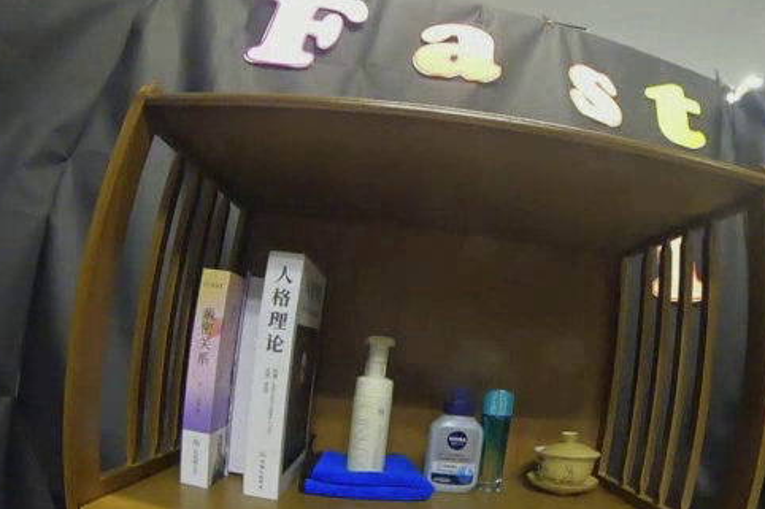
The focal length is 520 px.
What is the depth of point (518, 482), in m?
0.64
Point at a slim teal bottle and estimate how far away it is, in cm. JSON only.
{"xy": [499, 408], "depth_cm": 59.3}
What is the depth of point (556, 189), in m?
0.50
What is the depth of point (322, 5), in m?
1.14
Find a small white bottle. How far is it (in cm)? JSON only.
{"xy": [372, 389], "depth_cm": 57.0}
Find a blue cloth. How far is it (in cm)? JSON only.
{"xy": [392, 484], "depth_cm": 50.9}
